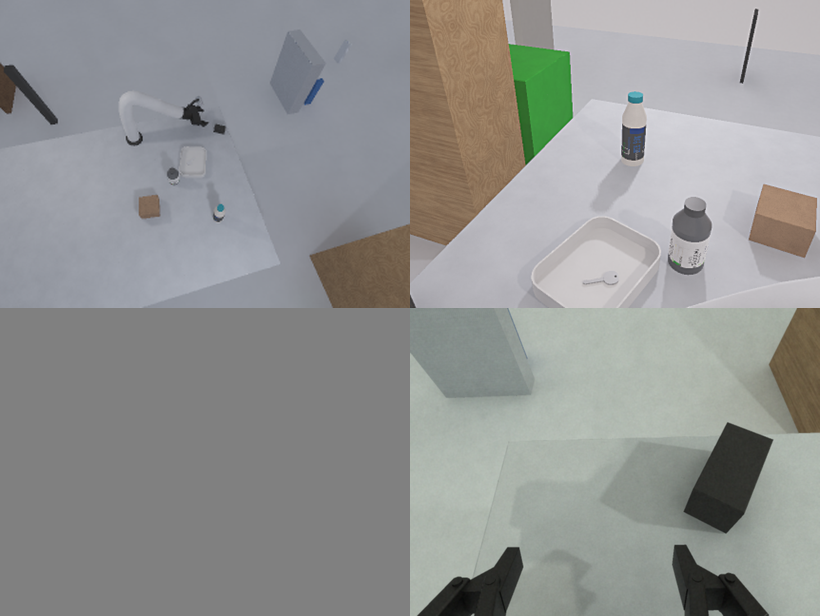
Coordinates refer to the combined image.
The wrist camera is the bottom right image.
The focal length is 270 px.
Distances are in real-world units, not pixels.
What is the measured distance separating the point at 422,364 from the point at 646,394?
45.65 inches

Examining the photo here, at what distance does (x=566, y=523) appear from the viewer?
0.670ft

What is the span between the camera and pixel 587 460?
23.3 centimetres

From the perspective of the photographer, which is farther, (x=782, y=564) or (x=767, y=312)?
(x=767, y=312)

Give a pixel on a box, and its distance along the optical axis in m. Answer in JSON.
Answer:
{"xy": [728, 478], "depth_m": 0.173}

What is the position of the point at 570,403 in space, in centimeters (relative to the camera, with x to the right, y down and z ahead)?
(-24.5, -32.2, 150.5)

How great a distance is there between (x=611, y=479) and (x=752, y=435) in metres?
0.108

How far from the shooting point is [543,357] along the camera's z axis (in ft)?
5.670

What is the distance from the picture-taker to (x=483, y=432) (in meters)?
1.428

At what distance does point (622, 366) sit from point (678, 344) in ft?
1.311

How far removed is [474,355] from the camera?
133.5 cm

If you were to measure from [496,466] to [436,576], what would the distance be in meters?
0.508

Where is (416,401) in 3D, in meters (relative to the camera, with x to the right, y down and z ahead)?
(-1.146, -0.350, 1.583)

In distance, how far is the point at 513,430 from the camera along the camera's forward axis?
142.5cm

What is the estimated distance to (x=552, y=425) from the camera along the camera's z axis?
1.427 m

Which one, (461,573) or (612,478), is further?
(461,573)

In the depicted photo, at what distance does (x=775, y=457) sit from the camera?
22.4 cm

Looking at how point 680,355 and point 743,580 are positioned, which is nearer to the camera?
point 743,580
